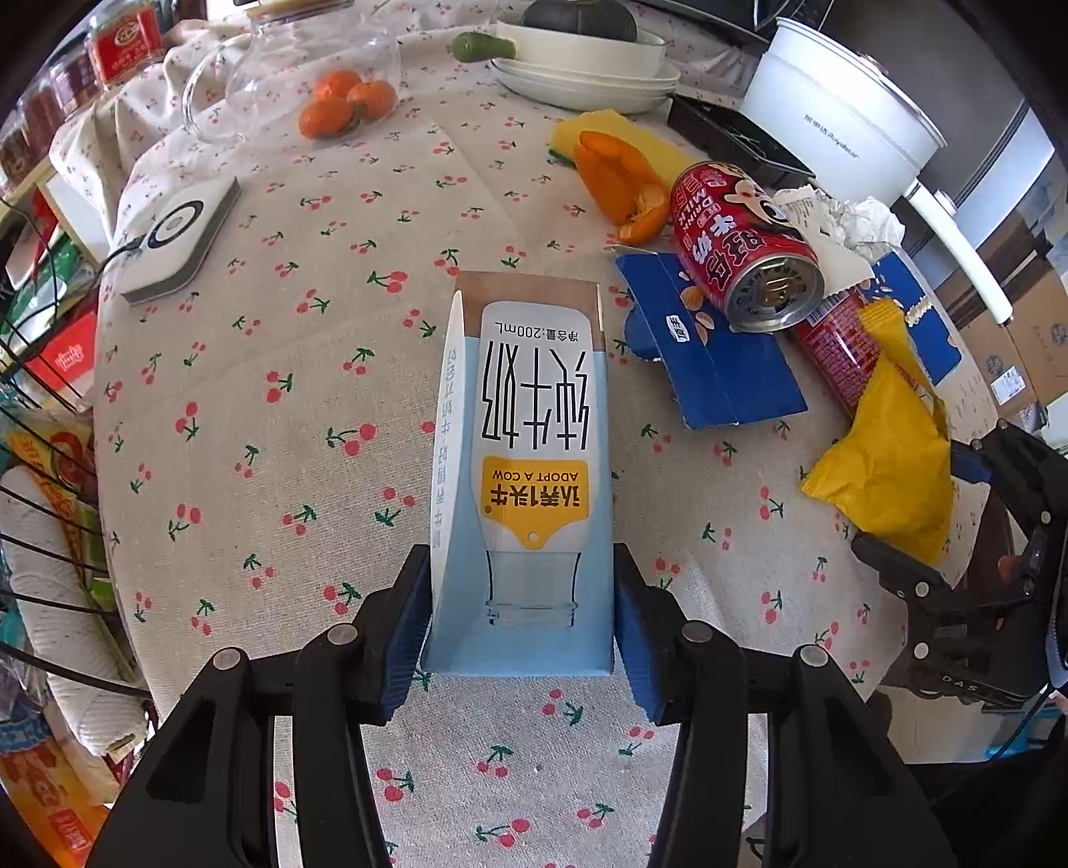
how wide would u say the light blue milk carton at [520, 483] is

4.5 centimetres.

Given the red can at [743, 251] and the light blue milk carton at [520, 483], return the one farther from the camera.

The red can.

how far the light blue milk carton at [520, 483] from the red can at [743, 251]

12.0 centimetres.

